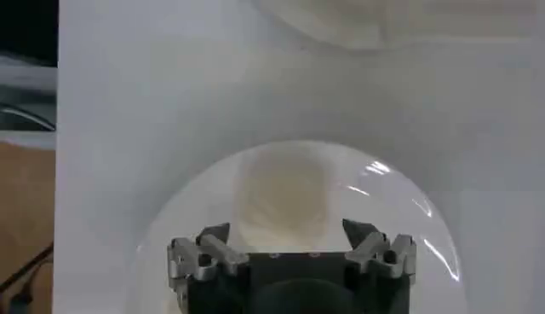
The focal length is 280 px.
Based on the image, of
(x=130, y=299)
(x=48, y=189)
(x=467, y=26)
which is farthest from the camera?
(x=48, y=189)

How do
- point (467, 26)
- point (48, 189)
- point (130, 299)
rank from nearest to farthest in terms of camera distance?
point (130, 299), point (467, 26), point (48, 189)

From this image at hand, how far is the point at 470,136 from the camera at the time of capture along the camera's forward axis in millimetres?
277

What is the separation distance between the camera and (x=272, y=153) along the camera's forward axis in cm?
23.8

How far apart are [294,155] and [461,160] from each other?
0.576 feet

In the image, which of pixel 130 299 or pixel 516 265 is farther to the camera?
pixel 516 265

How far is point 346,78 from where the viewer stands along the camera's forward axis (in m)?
0.265

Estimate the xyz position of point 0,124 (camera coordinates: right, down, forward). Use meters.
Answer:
(-0.728, -0.097, 0.730)

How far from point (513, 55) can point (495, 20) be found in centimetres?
3.9

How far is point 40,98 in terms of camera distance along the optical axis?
761 mm

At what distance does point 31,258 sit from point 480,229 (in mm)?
1282

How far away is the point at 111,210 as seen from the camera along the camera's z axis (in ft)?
0.836

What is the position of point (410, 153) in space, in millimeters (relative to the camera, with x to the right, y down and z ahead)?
(135, -8, 273)

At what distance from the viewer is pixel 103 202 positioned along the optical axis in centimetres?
25.4

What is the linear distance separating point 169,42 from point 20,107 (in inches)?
30.30

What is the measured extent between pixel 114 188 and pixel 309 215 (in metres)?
0.182

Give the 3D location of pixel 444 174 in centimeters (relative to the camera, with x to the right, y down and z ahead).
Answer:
(17.2, 1.4, 27.7)

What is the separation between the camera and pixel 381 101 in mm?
269

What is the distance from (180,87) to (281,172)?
122 millimetres

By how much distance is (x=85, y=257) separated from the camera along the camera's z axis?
255mm

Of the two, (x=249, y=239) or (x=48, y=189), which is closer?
(x=249, y=239)

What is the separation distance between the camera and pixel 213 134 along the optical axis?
10.18 inches
